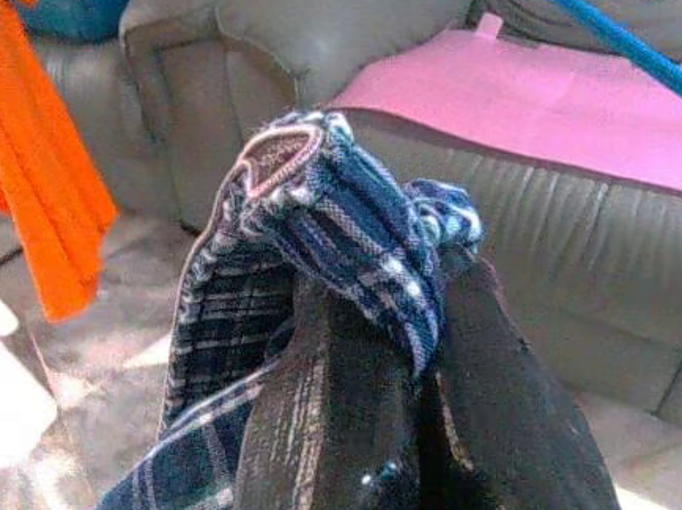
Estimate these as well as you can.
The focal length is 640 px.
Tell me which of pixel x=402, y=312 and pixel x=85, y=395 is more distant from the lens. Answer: pixel x=85, y=395
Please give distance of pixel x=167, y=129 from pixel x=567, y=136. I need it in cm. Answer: 68.6 cm
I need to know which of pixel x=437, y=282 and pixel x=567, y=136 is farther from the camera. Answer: pixel x=567, y=136
